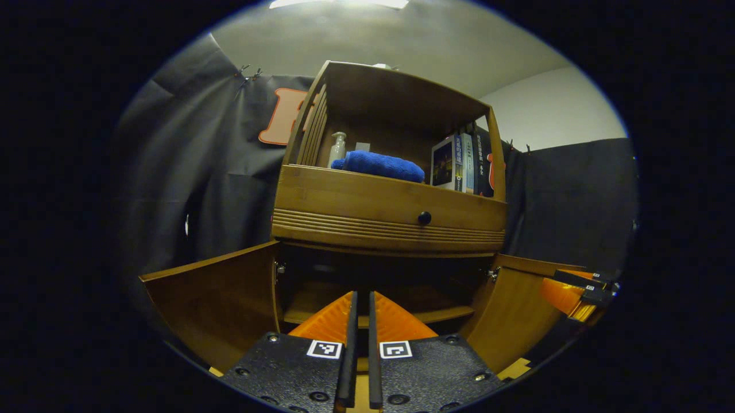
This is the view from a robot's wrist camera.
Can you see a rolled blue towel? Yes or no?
Yes
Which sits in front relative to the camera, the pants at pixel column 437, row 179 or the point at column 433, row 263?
No pants in view, so I can't say.
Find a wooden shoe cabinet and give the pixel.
column 390, row 200
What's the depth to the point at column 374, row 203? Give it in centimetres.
Roughly 31.7cm
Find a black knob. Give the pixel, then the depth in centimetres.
column 424, row 217, 31.8cm
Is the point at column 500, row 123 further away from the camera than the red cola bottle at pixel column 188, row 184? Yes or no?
I can't tell, because I don't see any red cola bottle.
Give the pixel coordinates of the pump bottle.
column 337, row 149
